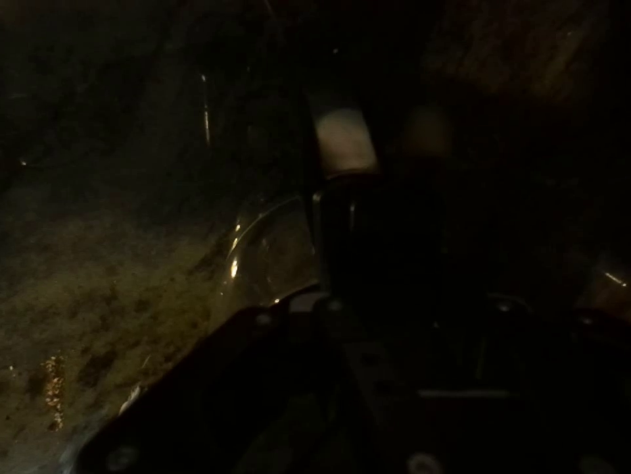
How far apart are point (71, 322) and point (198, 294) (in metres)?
0.096

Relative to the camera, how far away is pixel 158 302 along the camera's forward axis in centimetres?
34.9

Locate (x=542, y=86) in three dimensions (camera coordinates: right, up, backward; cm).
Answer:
(14.9, 9.9, -32.2)

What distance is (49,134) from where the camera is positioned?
1.003ft

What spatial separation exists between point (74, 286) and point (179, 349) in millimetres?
88

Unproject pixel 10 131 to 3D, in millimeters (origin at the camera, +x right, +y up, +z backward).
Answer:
(-195, 67, -303)

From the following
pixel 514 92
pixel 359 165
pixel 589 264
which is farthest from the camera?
pixel 589 264

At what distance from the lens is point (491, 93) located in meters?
0.320

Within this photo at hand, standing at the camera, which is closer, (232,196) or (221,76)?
(221,76)

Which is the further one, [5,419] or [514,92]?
[5,419]

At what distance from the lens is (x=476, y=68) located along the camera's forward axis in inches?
12.38

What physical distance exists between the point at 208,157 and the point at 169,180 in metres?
0.031

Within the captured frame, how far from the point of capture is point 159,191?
0.323 meters

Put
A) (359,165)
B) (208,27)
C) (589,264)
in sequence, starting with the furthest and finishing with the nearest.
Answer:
(589,264) → (208,27) → (359,165)

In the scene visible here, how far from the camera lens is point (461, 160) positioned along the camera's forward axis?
333 mm

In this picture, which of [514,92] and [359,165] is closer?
[359,165]

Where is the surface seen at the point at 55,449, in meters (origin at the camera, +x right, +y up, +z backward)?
(-0.210, -0.171, -0.383)

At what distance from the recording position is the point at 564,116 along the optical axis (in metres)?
0.329

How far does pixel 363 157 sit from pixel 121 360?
0.272 m

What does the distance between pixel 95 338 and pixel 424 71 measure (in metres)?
0.299

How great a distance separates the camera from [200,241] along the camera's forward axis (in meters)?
0.336

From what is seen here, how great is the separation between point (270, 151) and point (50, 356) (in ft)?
0.742

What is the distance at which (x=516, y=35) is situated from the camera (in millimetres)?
310
